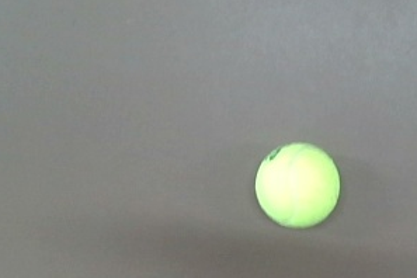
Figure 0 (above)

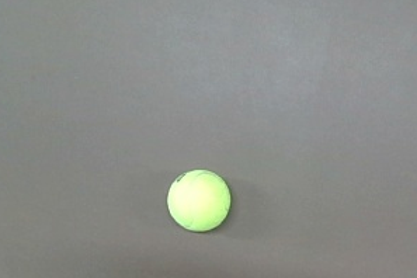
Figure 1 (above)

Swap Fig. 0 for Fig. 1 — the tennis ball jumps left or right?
left
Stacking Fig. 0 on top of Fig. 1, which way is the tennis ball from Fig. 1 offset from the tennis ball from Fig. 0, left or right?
left
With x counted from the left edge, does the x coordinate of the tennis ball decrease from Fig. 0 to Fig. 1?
yes
